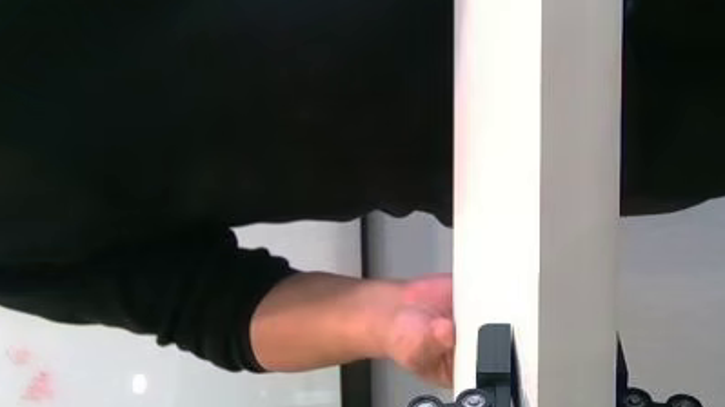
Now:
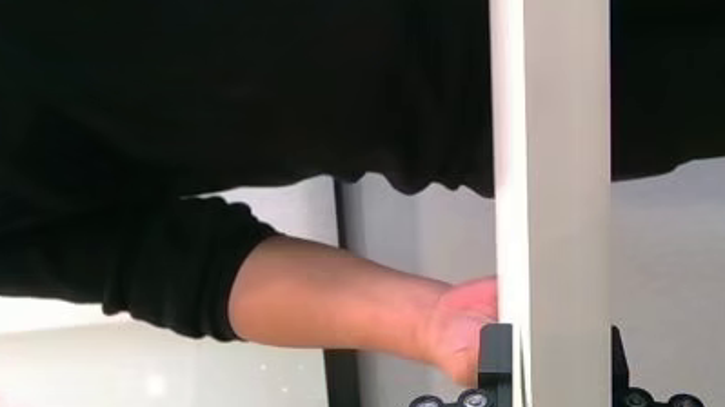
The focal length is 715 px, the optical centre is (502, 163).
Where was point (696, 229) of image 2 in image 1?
[691, 231]
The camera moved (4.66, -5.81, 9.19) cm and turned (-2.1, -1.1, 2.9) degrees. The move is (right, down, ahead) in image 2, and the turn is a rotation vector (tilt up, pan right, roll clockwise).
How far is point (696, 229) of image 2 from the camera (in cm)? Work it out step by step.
In image 1: (691, 231)
Lens distortion: small
Corrected for the turn = (691, 231) rotated by (2.1, 1.1, -2.9) degrees = (708, 195)
Shift in y = 195 - 229 = -34 px
Pixels from centre = 195 - 163 = 32 px
Depth = (focal length · move down - pixels from centre · move ahead) / shift = (715 · (-5.81) - 32 · 9.19) / (-34) = (-4154.15 - 294.08) / (-34) = -4448.23 / (-34) = 130.8 cm
